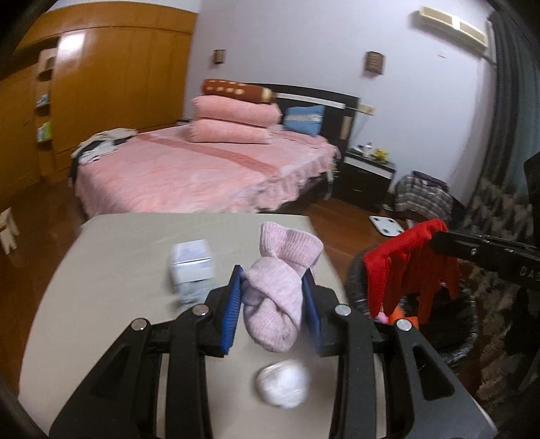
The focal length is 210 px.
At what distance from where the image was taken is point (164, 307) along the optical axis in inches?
10.29

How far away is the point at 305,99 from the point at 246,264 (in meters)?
2.192

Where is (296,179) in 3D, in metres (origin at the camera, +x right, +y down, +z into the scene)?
(0.148, -0.260, 1.240)

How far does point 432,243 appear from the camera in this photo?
0.387 ft

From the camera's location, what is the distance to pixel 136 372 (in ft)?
0.135

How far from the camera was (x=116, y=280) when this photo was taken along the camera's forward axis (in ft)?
0.898

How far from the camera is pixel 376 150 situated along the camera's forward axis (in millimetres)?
1786

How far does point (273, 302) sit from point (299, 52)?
8.717ft

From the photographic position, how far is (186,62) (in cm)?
254.1

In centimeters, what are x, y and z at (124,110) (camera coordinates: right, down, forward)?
(-212.5, -159.7, 209.6)

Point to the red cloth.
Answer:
(405, 267)

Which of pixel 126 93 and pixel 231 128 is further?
pixel 126 93

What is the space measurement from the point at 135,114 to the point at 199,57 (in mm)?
1388

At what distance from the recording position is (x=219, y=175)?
0.861m

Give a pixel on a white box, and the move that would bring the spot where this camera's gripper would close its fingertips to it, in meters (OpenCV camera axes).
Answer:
[192,262], offset (-0.106, 0.020, 0.133)

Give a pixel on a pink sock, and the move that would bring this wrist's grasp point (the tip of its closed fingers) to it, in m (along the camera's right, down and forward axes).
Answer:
(280,290), offset (0.004, -0.003, -0.038)

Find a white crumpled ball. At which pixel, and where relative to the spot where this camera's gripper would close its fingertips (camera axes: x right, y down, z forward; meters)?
(284, 383), offset (0.013, 0.139, 0.043)

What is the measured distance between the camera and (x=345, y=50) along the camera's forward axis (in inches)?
60.96

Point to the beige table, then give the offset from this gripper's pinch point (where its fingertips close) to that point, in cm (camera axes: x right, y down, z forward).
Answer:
(118, 270), offset (-27.7, 5.3, 16.3)

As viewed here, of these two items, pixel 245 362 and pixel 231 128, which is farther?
pixel 231 128

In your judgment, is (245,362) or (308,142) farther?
(308,142)

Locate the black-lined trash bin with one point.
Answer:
[452,324]

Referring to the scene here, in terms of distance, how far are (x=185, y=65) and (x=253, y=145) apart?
2763 mm
